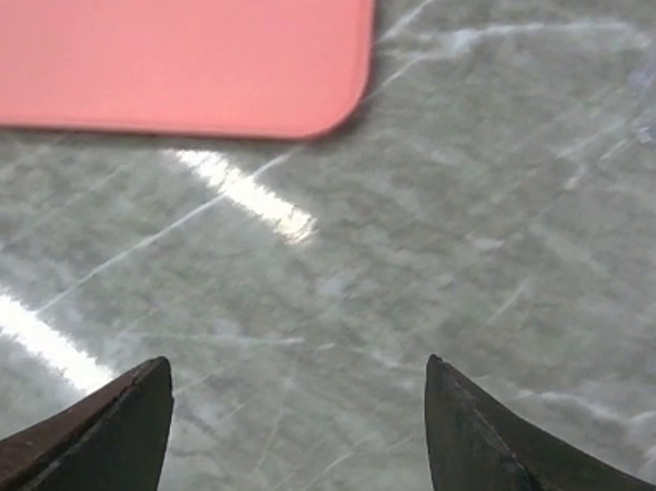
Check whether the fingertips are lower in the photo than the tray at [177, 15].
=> Yes.
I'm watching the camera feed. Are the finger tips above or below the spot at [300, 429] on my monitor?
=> Above.
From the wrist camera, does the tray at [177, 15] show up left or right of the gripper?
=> Left.
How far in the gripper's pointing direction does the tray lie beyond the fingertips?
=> 24.8 cm.
